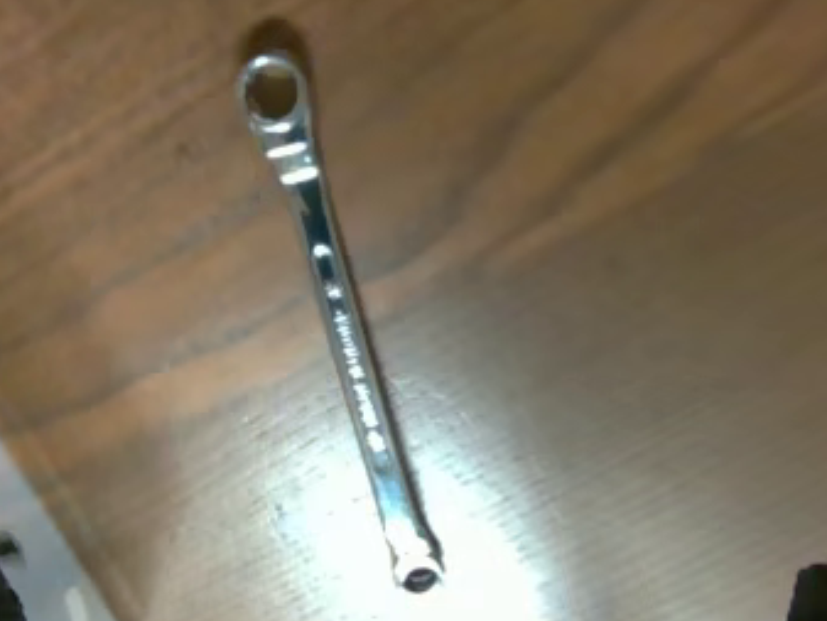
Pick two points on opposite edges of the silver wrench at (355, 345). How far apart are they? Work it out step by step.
Real span ~ 16.9 cm
Edges: (261, 54), (434, 586)
Apparent span = sqrt((434 - 261)**2 + (586 - 54)**2) = 559 px
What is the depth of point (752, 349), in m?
0.234
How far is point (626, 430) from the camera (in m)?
0.242
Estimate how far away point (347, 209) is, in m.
0.220
